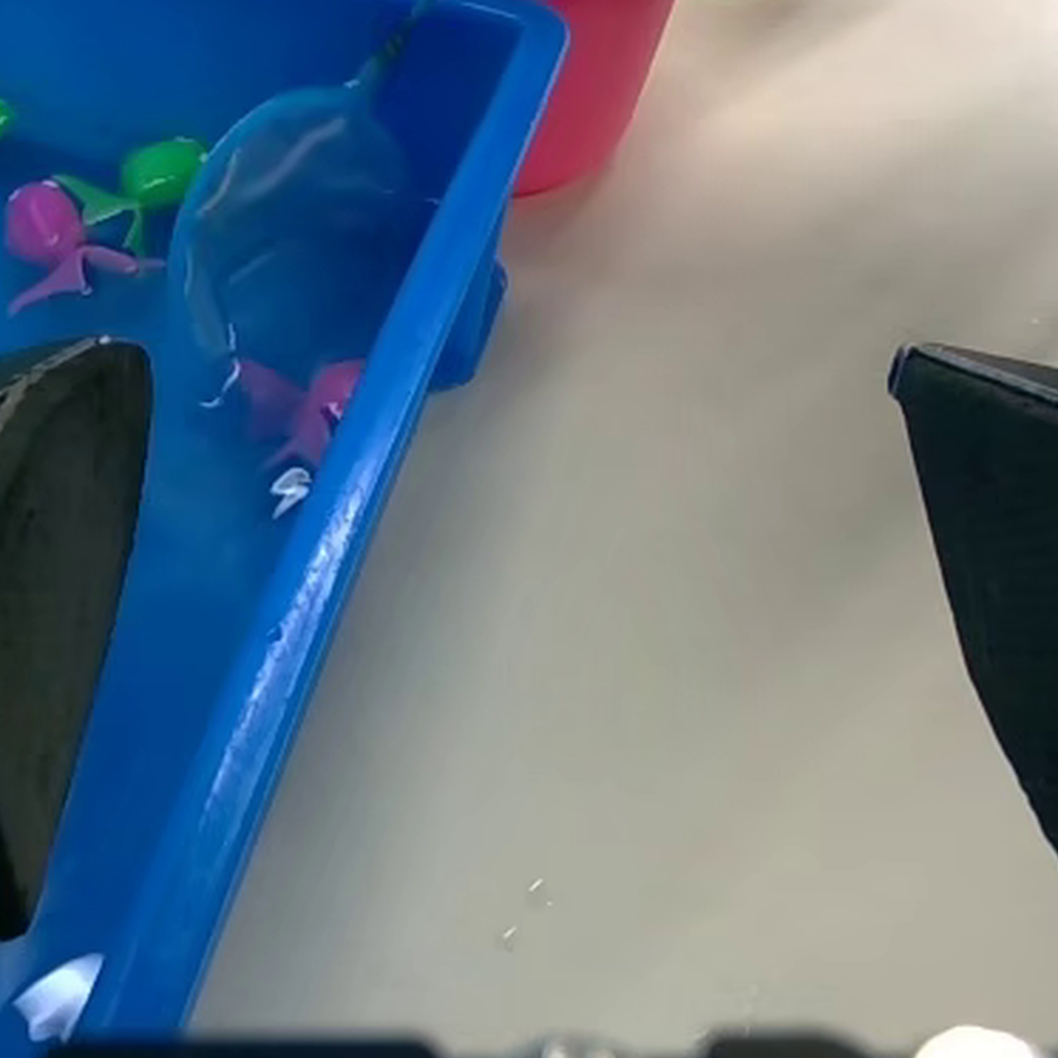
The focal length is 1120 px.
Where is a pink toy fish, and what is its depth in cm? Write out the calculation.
Position in the image: (43, 231)
Edge pixels: (54, 183), (85, 292)
Span in pixels = √((85 - 54)² + (292 - 183)²) = 113 px
True span ≈ 2.7 cm
Depth = focal length × true span / span in pixels = 1120 × 2.7 / 113 = 26.8 cm
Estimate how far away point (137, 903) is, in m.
0.133
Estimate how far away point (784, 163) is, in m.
0.352
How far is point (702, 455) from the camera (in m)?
0.275
